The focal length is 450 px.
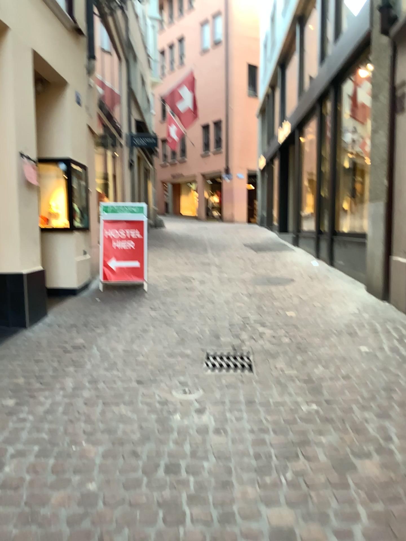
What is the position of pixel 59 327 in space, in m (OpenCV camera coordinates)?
(-1.32, 0.58, 4.13)

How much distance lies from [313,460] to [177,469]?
2.05 feet

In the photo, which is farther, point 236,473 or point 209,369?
point 209,369

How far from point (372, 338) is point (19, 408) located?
8.94 feet

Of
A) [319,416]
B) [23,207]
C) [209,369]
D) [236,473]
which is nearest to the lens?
[236,473]

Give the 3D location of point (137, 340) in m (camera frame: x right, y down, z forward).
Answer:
(-0.55, 0.65, 3.82)

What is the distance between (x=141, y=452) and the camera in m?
2.16

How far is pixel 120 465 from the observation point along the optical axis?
2.06 m

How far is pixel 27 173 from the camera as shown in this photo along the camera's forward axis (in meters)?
4.38

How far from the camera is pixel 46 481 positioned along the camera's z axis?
193 cm

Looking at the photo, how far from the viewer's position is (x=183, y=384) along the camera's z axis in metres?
2.94

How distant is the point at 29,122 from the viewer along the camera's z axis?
4391 mm

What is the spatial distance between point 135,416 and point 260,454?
2.45ft

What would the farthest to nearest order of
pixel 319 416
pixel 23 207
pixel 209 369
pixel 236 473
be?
pixel 23 207 → pixel 209 369 → pixel 319 416 → pixel 236 473

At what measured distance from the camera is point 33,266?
452 centimetres

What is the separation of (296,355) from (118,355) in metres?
1.37

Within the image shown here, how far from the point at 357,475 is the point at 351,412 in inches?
22.5

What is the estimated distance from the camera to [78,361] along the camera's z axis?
3328 mm

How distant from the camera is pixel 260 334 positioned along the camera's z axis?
400 cm

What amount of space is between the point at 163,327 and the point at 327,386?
1.80 m

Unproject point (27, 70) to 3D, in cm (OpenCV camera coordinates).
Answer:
(-170, -190, 436)

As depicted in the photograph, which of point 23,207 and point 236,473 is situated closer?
point 236,473
